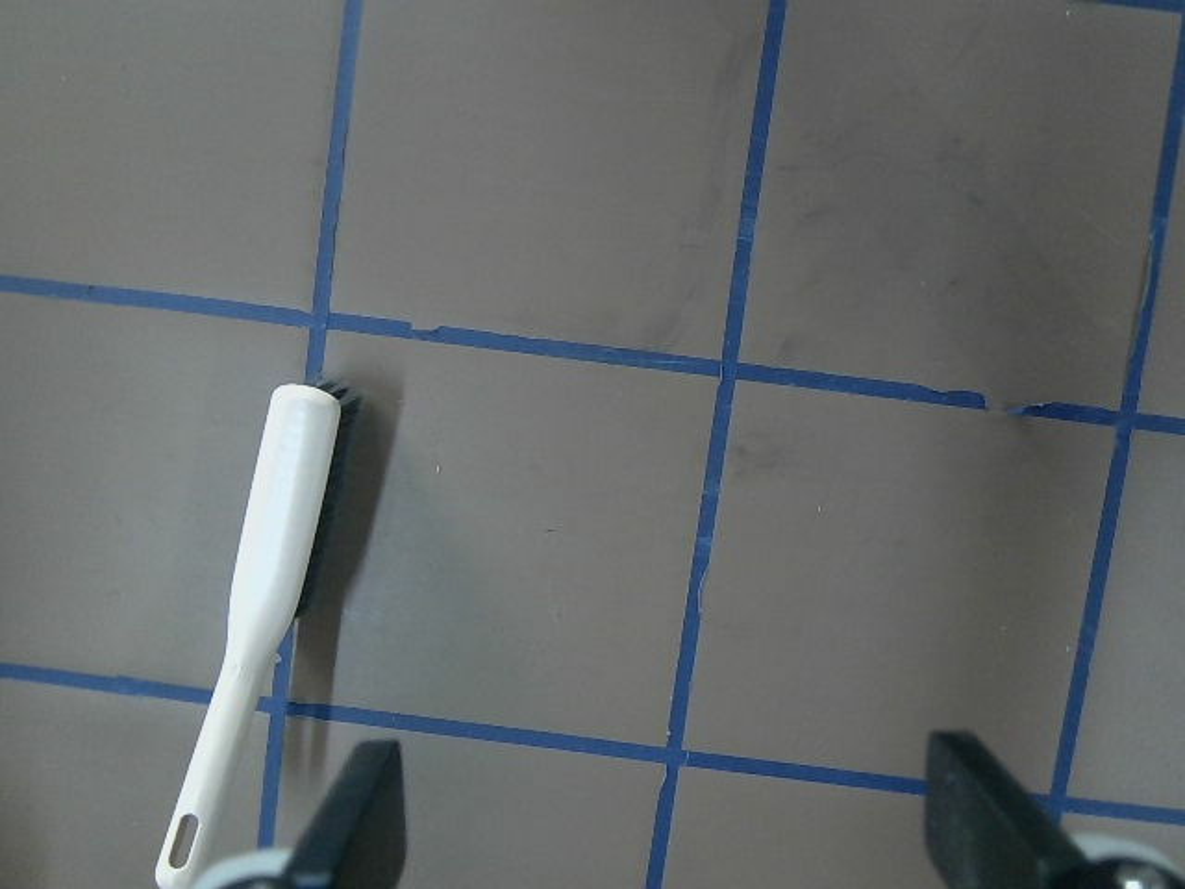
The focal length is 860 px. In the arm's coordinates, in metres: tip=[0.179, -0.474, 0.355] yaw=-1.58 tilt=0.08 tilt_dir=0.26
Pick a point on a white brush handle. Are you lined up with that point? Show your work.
White brush handle: at (286, 499)
Where the gripper would land: (631, 529)
Error right in the image ≈ -0.186 m
Error up in the image ≈ 0.026 m
Image right, in the arm's axes = (cos(yaw), sin(yaw)) = (cos(-1.58), sin(-1.58)) = (-0.009, -1.000)
Image up, in the arm's axes = (-sin(yaw), cos(yaw)) = (1.000, -0.009)
Move = error right · image right + error up · image up = -0.186 · (-0.009, -1.000) + 0.026 · (1.000, -0.009) = (0.028, 0.186) m
Target = tip + move = (0.179, -0.474) + (0.028, 0.186) = (0.207, -0.288) m
Length of the move = √(0.028² + 0.186²) = 0.188 m
Lined up (within 0.02 m)? 0.188 ≥ 0.02, so no
